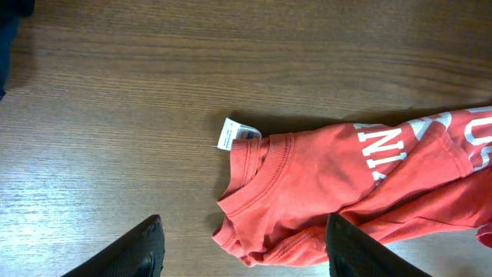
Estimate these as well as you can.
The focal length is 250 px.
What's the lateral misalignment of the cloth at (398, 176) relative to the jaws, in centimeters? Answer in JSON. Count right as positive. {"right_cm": 14.8}
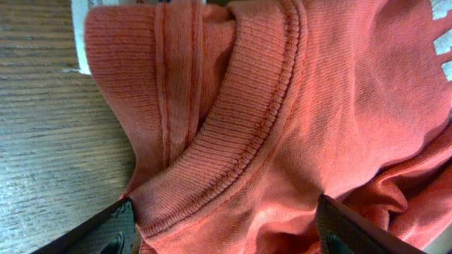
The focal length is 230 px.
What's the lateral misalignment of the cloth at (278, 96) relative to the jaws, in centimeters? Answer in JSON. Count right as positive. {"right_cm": 1.8}
